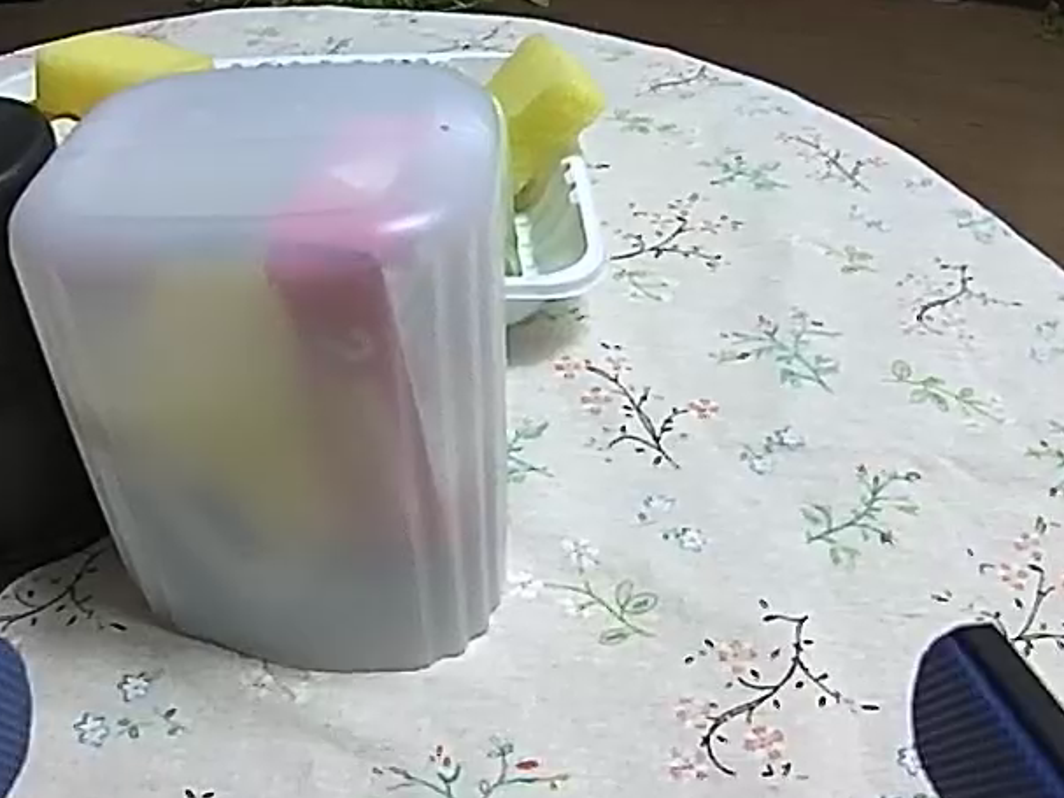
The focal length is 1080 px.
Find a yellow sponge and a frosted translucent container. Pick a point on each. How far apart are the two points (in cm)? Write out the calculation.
Yellow sponge: pixel (79, 72), depth ≈ 41.2 cm
Frosted translucent container: pixel (255, 262), depth ≈ 20.2 cm
Difference across the image ≈ 15.0 cm
Depth difference = 41.2 - 20.2 = 21.0 cm
Total distance = sqrt(difference across the image^2 + depth difference^2) = sqrt(15.0^2 + 21.0^2) = 25.8 cm
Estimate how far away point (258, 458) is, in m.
0.23
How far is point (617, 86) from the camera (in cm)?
54.0
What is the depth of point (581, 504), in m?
0.31
